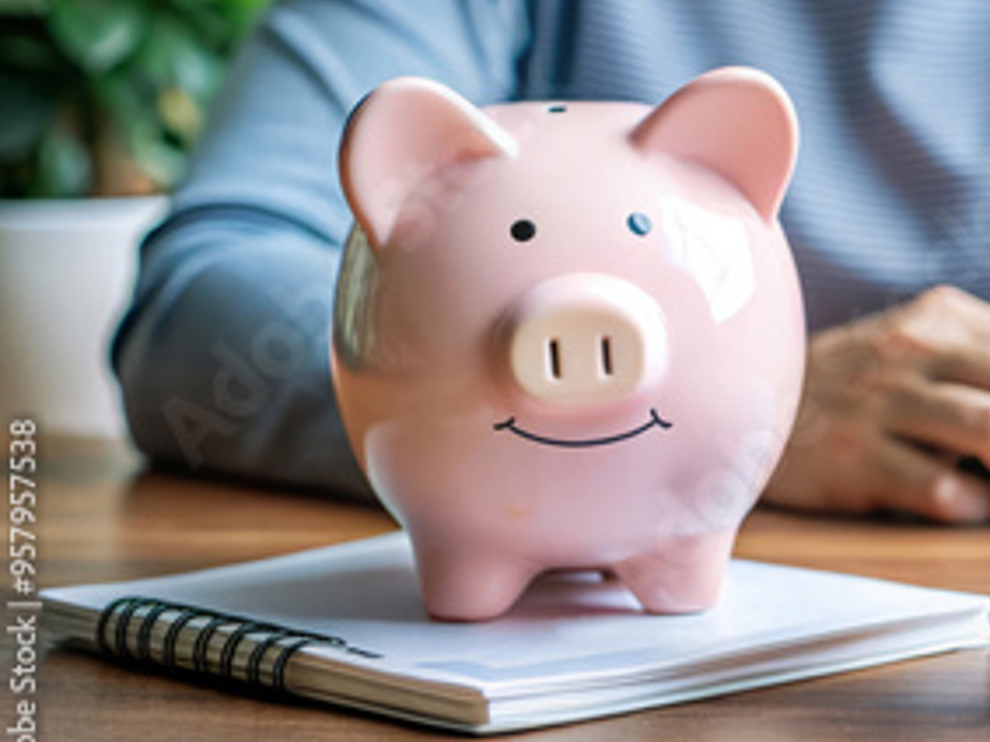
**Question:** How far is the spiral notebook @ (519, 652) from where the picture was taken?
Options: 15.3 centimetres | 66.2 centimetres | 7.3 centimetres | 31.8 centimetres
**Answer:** 66.2 centimetres

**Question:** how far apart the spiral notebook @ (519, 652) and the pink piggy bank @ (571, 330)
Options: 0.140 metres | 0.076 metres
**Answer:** 0.076 metres

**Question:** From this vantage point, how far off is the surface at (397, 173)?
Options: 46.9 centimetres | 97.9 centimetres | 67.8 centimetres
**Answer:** 67.8 centimetres

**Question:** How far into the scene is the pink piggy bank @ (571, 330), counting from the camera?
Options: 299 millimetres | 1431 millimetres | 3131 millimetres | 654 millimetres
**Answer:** 654 millimetres

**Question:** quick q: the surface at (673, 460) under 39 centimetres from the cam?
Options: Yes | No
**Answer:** No

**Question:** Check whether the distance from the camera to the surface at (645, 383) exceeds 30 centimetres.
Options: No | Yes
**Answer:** Yes

